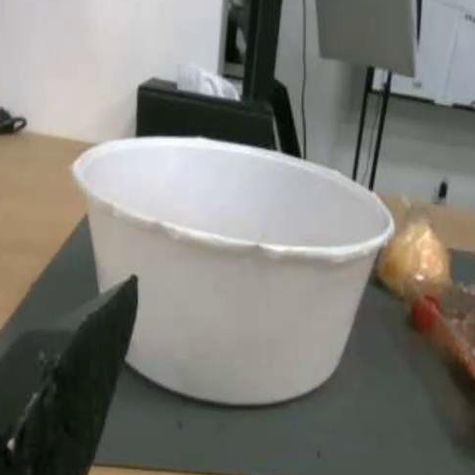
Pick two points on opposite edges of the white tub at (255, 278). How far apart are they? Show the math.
Real size ~ 17.7 cm
Edges: (94, 247), (358, 299)
Size in the image = sqrt((358 - 94)**2 + (299 - 247)**2) = 269 px
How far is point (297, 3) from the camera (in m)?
2.802
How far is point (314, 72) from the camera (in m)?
2.964
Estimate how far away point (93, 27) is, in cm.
76.8
